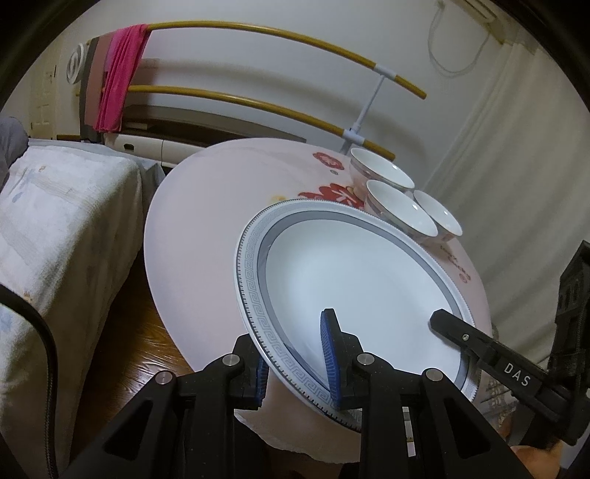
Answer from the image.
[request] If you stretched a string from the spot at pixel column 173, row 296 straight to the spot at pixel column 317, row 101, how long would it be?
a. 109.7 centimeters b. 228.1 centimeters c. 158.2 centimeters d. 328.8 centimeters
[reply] c
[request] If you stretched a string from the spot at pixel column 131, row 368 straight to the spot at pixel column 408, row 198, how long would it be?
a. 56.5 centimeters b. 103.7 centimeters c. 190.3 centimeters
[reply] b
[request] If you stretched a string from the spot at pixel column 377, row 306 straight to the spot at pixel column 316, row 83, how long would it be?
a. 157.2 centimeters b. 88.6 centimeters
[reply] a
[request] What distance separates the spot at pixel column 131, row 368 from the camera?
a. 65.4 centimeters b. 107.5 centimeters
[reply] a
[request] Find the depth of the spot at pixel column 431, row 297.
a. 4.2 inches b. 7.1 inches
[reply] b
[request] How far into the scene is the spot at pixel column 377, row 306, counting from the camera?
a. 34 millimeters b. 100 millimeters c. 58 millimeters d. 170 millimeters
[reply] d
